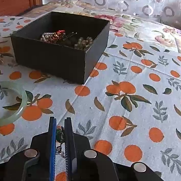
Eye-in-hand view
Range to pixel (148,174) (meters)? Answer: 0.066 m
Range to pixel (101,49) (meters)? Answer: 0.266 m
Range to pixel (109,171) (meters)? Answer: 0.070 m
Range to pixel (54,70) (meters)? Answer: 0.227 m
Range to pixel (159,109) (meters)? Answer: 0.207 m
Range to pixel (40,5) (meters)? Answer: 1.241 m
